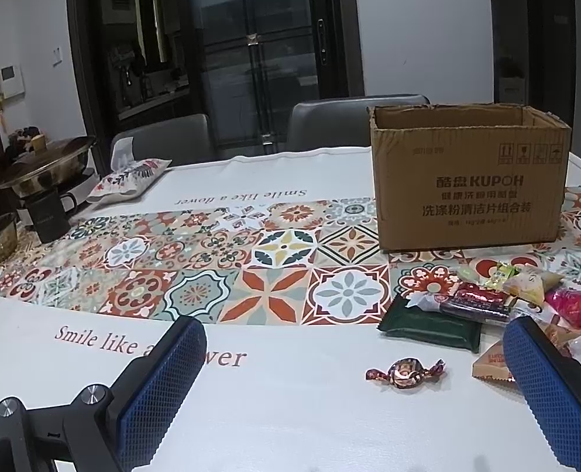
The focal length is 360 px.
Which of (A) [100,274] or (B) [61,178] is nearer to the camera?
(A) [100,274]

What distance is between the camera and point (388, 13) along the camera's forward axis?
4.109 ft

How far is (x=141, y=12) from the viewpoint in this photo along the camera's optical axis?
302.1cm

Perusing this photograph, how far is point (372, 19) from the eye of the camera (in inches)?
50.41

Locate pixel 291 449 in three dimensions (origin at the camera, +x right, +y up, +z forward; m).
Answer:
(-0.005, -0.156, 0.231)

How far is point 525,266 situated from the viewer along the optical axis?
1.021ft

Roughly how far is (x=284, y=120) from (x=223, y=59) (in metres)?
0.442

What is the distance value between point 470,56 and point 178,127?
1218 millimetres

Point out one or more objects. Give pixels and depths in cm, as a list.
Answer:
- patterned runner (241, 264): 46.1 cm

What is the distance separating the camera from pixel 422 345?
29.0 cm

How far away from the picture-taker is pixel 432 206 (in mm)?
375

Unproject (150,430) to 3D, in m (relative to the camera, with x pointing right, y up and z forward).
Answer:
(-0.037, -0.048, 0.076)

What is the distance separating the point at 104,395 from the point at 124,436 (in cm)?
1.2

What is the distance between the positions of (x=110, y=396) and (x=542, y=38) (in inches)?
148.84

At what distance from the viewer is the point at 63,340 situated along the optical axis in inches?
14.69

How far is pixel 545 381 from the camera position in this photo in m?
0.069

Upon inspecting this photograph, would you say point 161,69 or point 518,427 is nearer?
point 518,427

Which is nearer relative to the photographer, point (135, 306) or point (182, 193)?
point (135, 306)
